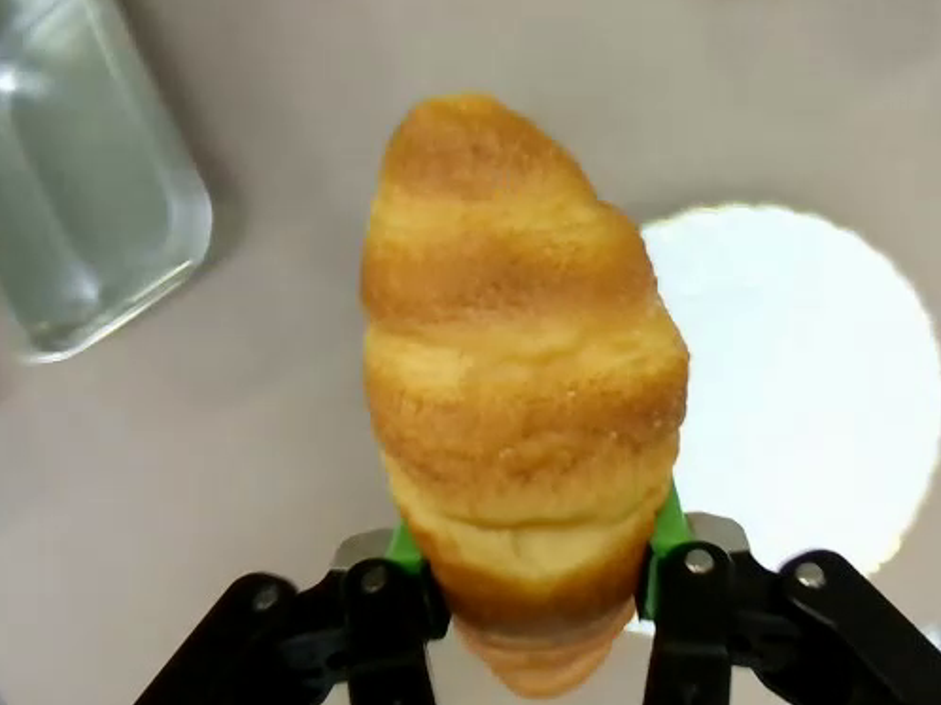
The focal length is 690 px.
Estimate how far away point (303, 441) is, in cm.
33.2
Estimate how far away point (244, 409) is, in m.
0.330
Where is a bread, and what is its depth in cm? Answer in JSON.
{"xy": [520, 369], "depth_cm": 10.2}
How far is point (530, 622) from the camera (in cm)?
11.1
